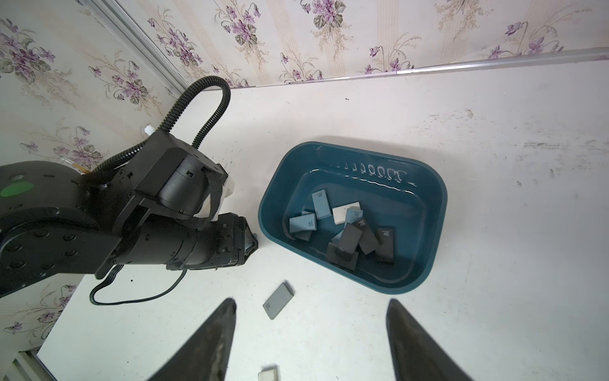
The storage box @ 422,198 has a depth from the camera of 315mm.
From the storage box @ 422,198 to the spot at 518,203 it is 115mm.
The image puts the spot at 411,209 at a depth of 322mm.
